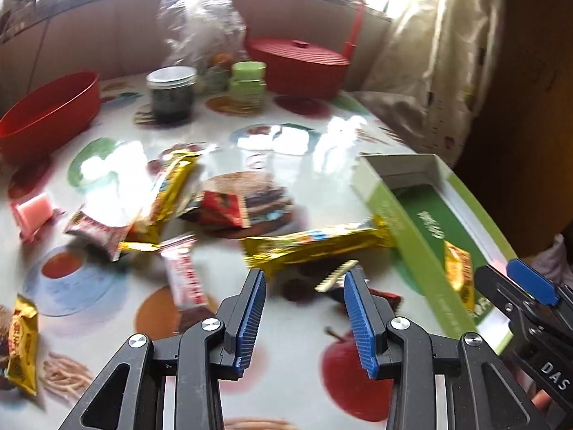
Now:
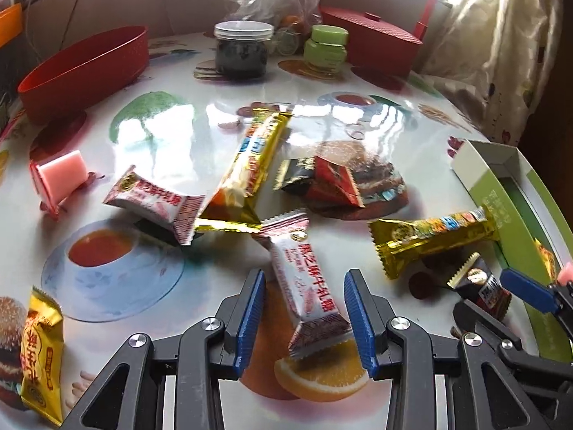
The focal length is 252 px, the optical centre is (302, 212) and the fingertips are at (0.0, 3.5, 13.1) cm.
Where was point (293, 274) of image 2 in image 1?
[175, 278]
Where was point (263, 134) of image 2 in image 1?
[169, 176]
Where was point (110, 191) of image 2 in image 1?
[67, 224]
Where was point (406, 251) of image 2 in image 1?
[270, 261]
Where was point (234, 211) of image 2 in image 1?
[141, 236]
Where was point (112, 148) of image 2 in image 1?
[70, 188]
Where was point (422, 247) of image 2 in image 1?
[287, 258]
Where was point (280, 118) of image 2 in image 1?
[188, 159]
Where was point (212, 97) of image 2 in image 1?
[146, 141]
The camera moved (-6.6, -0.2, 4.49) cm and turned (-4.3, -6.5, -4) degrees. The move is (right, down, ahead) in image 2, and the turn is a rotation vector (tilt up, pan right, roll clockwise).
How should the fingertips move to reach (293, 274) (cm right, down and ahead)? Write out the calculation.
Same point in image 1: (175, 278)
Lens distortion: too large to triangulate
Depth ~ 11.7 cm
Right of the camera = (x - centre x) * depth / focal length = (293 - 302) * 11.7 / 252 = -0.4 cm
Down from the camera = (y - centre y) * depth / focal length = (274 - 212) * 11.7 / 252 = 2.9 cm
From the fingertips = (right, down, depth) - fingertips = (-0.4, 2.9, 11.7) - (0.0, 3.5, 13.1) = (-0.4, -0.6, -1.4) cm
If I closed now, would that point be between the fingertips? yes
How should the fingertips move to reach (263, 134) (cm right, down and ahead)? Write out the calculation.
Same point in image 1: (169, 176)
Lens distortion: too large to triangulate
Depth ~ 16.7 cm
Right of the camera ~ -2.7 cm
Down from the camera ~ -5.4 cm
From the fingertips = (right, down, depth) - fingertips = (-2.7, -5.4, 16.7) - (0.0, 3.5, 13.1) = (-2.7, -8.9, 3.6) cm
If I closed now, would that point be between the fingertips? no
